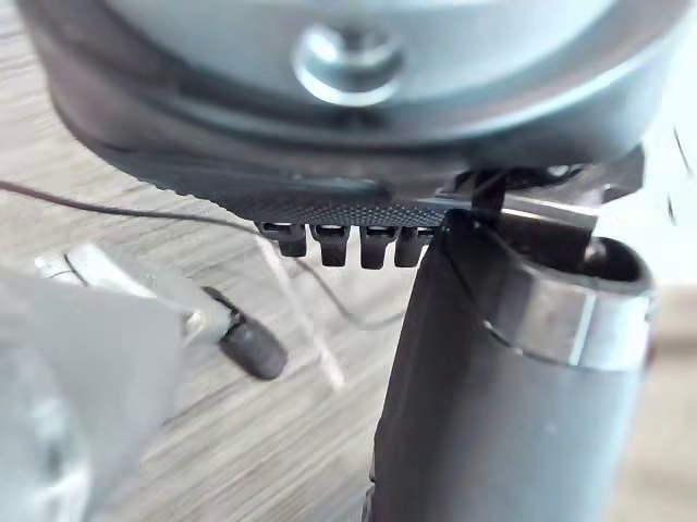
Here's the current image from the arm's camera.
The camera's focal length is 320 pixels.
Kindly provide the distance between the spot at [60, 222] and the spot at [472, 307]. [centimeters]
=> 66.5 cm.
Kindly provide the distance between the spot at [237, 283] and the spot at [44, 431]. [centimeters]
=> 45.0 cm.
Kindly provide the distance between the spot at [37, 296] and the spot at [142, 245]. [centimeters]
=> 41.7 cm.
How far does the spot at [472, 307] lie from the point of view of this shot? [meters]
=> 0.056 m.
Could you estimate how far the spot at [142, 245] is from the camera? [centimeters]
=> 52.7 cm.
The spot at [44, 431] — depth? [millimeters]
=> 122 mm.
